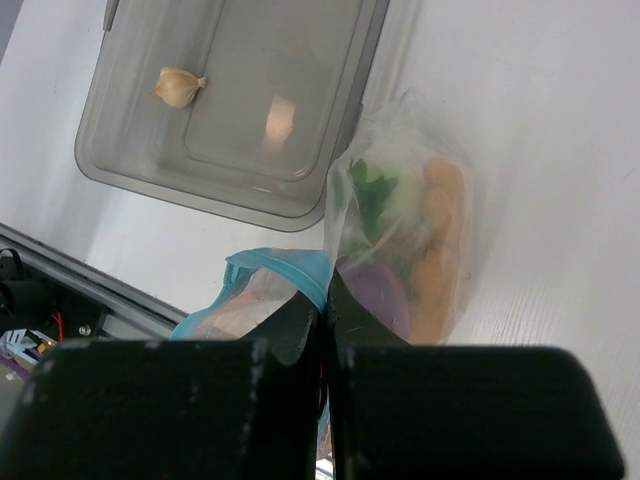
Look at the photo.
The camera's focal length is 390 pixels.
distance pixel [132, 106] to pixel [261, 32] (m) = 0.20
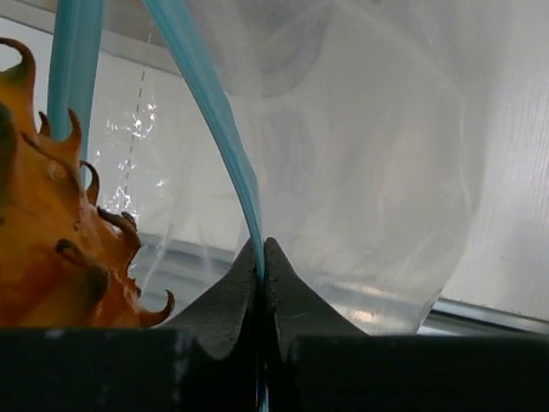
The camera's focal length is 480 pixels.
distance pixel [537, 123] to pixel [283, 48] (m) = 0.19
